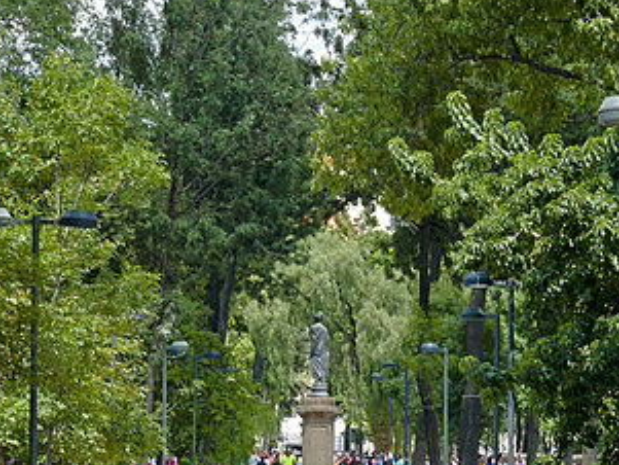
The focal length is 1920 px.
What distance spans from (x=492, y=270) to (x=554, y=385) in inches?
86.1

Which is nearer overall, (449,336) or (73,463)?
(73,463)

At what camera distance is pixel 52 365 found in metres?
29.4

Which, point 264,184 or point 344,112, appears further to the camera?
point 264,184

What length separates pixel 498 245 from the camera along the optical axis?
30.5 meters

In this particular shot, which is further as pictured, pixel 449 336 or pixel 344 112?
pixel 449 336

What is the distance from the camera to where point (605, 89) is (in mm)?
29996

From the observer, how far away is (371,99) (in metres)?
34.0

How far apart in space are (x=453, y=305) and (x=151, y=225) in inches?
480

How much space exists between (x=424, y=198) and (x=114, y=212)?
1642 cm

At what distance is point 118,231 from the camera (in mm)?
61337

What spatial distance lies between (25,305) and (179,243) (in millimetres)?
34095

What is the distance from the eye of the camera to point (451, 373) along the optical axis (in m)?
67.1

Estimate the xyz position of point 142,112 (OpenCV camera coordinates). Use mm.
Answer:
(-5488, -3954, 63419)

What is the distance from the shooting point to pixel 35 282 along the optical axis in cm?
2713

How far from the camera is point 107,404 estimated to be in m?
38.7

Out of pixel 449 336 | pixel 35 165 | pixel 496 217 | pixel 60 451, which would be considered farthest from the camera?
pixel 449 336

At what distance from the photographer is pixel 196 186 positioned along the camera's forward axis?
64.7 meters

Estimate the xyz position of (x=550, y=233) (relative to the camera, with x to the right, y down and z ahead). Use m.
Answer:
(3.80, 0.02, 30.58)

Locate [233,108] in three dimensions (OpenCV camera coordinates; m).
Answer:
(-2.53, -4.11, 63.98)

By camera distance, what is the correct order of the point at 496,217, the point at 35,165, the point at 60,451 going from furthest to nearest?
the point at 35,165 > the point at 60,451 > the point at 496,217

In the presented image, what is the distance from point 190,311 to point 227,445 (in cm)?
1040

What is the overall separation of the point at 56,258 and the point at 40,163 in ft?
31.1
